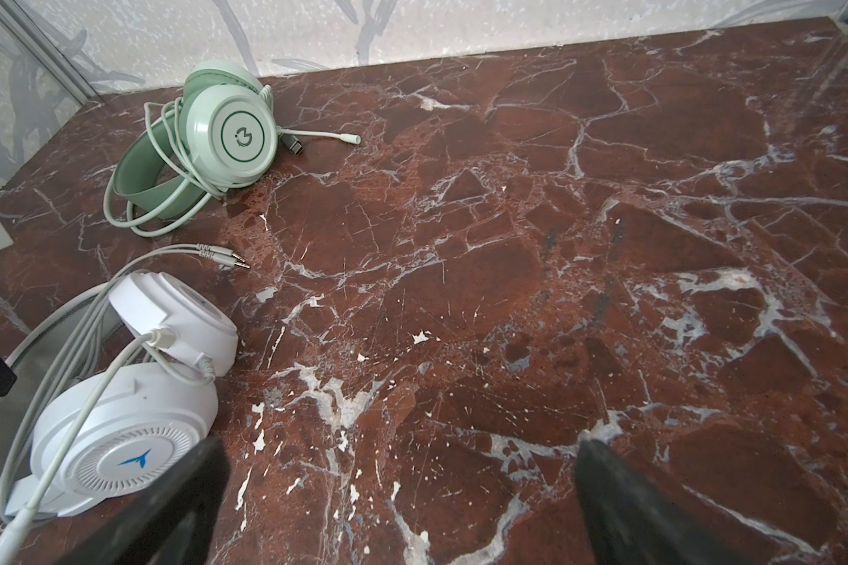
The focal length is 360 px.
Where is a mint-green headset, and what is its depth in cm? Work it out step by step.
Pixel: (217, 130)
Edge pixels: (186, 78), (237, 187)
Size in pixels = sqrt((237 - 186)^2 + (187 - 78)^2) = 120 px
Physical size ≈ 13.6 cm
Depth = focal length * physical size / size in pixels = 360 * 13.6 / 120 = 40.8 cm
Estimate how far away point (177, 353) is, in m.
0.236
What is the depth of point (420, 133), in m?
0.426
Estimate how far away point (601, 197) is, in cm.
32.5
